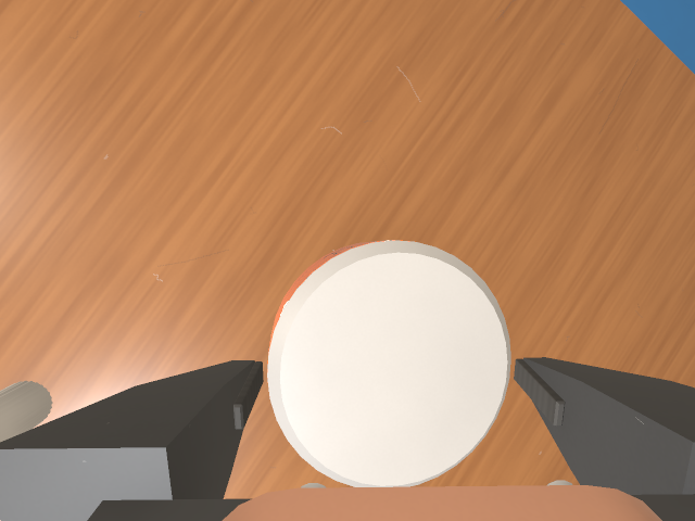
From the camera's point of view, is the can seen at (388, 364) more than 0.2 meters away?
No.
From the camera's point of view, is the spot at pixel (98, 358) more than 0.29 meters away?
No.
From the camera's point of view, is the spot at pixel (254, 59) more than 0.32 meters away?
No.
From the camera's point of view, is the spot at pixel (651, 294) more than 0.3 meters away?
No.
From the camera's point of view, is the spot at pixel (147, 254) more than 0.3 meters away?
No.
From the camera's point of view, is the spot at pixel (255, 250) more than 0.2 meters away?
No.
